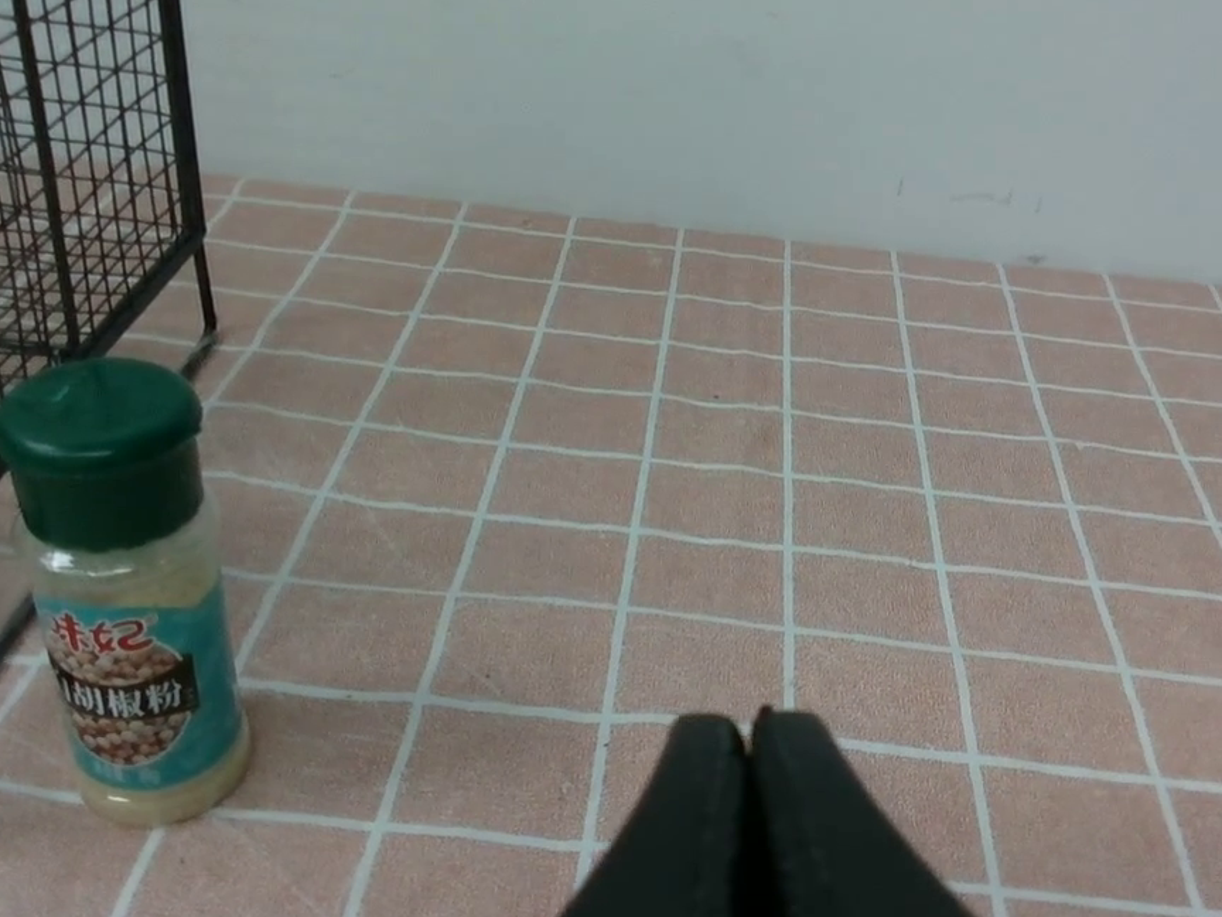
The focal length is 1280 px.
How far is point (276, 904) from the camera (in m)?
0.285
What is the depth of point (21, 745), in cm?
31.4
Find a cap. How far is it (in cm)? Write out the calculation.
Position in the image: (96, 422)
Edge pixels: (75, 361), (137, 545)
Span in the image = √((137 − 75)² + (545 − 361)²) = 194 px
Physical span ≈ 4.0 cm
Distance = focal length × physical span ÷ span in the image = 1280 × 4.0 ÷ 194 = 26.4 cm
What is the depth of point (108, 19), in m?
0.544
